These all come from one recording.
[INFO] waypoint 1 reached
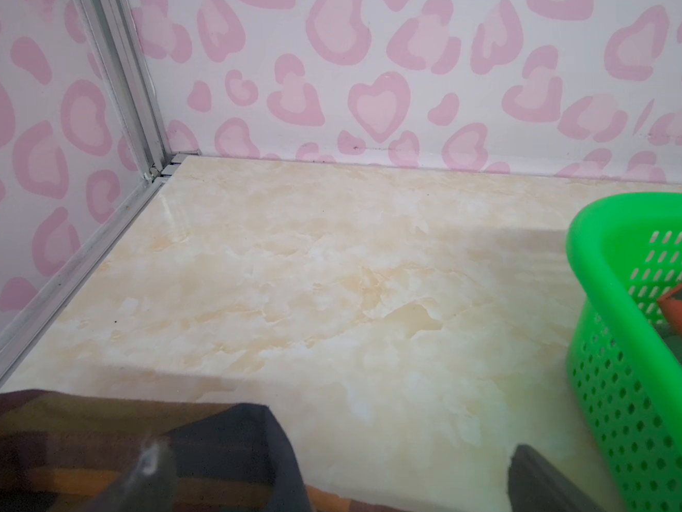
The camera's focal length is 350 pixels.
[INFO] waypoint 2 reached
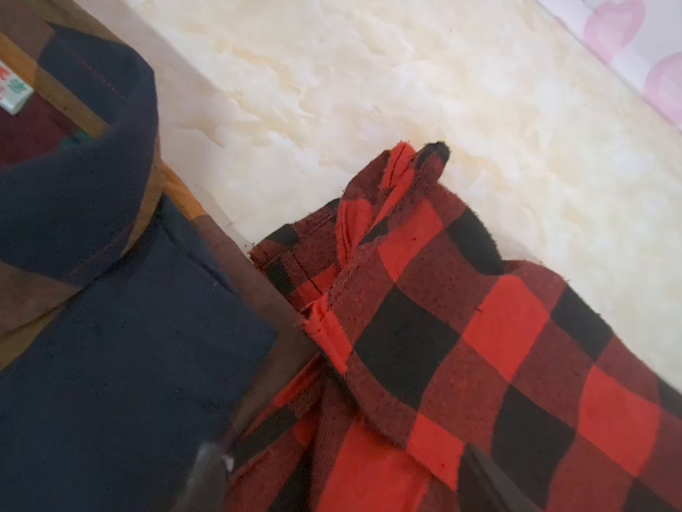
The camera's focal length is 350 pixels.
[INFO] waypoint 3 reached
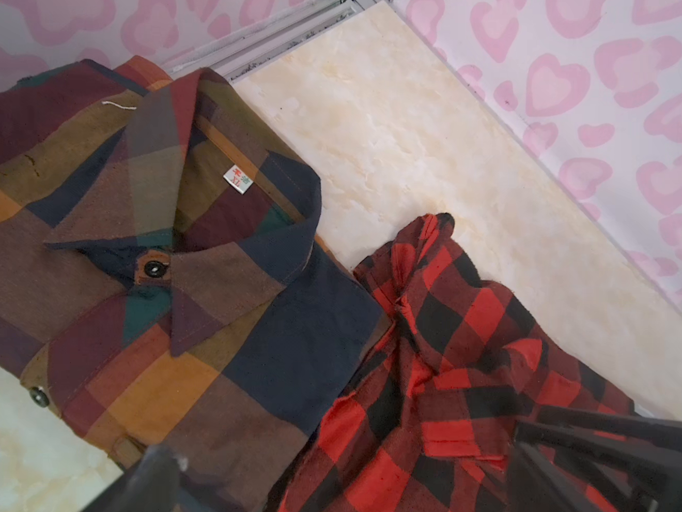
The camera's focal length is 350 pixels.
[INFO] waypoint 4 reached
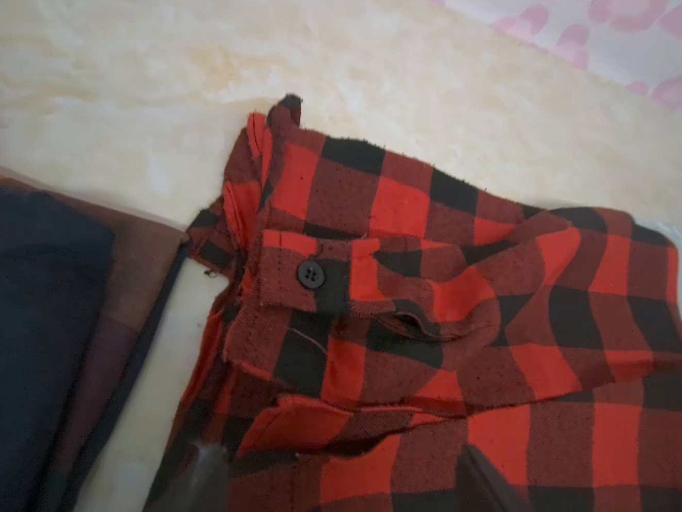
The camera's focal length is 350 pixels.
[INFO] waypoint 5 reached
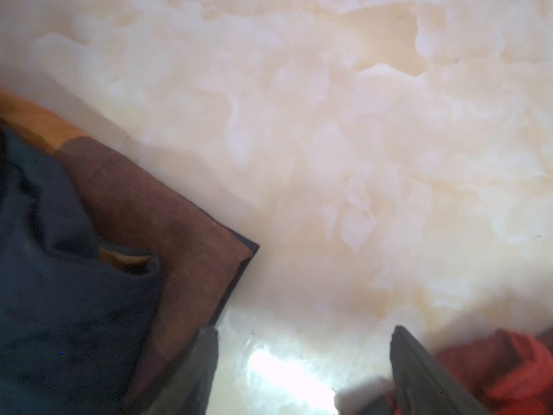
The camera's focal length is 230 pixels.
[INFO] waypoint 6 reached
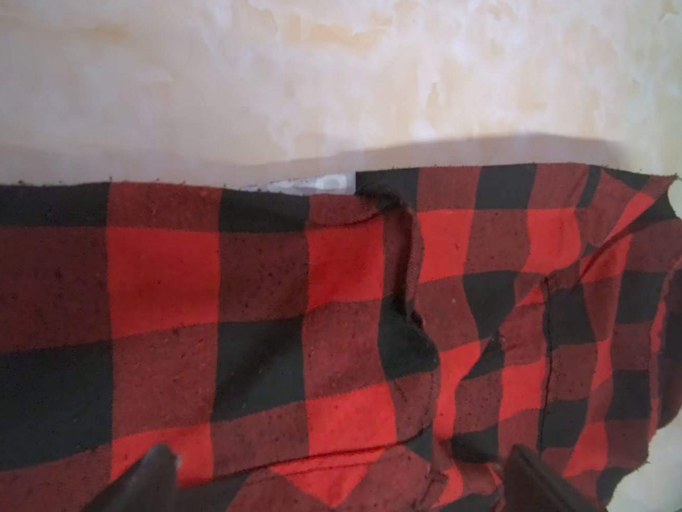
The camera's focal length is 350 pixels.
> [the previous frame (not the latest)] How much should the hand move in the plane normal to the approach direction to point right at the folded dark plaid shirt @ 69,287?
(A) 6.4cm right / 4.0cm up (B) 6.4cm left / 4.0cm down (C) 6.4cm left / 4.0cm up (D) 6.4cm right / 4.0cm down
C
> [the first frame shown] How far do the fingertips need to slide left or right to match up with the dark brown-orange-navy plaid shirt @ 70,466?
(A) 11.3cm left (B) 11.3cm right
A
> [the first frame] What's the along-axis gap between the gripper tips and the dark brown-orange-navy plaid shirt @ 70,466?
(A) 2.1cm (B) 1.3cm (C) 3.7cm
C
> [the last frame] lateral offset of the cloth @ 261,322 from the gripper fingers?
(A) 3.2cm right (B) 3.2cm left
B
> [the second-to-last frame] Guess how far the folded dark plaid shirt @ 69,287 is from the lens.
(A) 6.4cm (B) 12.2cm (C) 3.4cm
A
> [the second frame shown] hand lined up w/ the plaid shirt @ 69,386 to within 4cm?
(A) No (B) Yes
A
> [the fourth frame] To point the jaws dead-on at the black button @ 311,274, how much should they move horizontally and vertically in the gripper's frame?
1.0cm left / 1.6cm up
